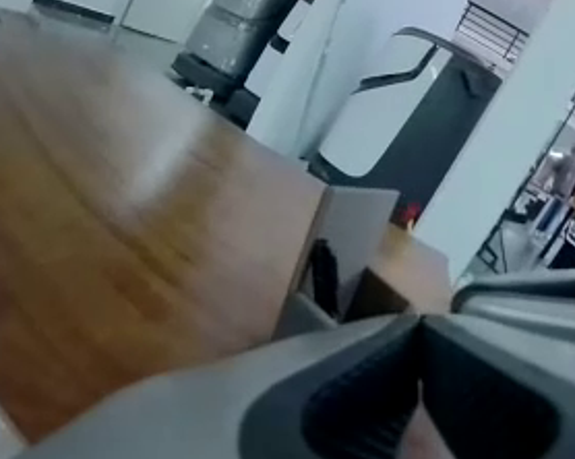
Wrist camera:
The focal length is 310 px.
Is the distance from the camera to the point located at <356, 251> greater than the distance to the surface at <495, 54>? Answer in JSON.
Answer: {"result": false}
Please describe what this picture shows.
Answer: The picture shows a tilted, close-up view past grey gripper jaws of a glossy brown wooden surface with a small open grey container holding a dark object, and a bright room with white and dark furnishings in the background.
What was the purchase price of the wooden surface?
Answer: The price of the wooden surface cannot be determined from the photo.
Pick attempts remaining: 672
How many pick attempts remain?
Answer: 672 pick attempts
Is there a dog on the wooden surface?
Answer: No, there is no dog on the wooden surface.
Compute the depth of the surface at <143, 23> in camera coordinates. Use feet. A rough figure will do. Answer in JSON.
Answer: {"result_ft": 10}
